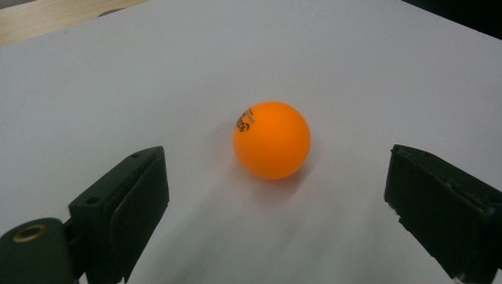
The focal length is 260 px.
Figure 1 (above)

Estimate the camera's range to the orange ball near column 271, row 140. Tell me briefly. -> Its depth is about 0.118 meters.
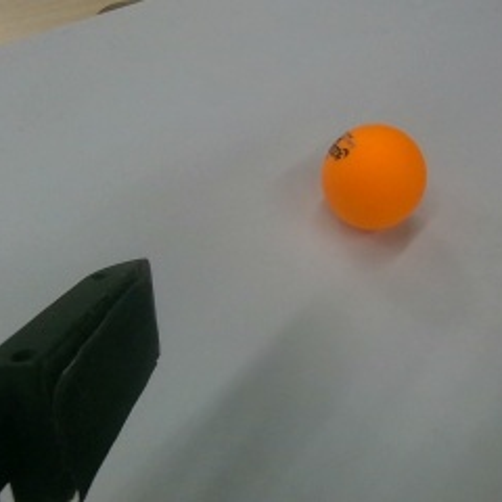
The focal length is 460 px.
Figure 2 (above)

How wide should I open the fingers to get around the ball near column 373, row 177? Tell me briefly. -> Somewhere near 0.037 meters.
